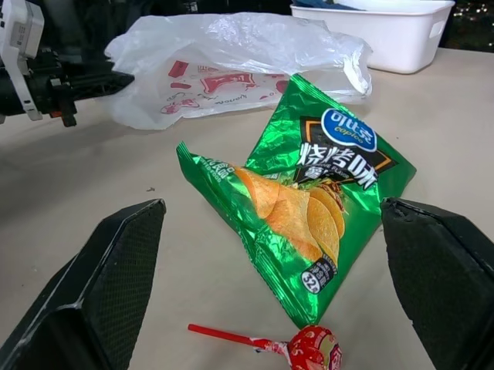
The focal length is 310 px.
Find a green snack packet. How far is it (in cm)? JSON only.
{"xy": [301, 204], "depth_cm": 19.2}
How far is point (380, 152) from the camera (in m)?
0.240
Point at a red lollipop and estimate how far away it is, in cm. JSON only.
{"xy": [312, 350], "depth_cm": 14.3}
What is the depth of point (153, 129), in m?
0.398
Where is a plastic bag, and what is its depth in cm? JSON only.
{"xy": [197, 65], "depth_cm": 38.7}
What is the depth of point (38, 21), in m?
0.268
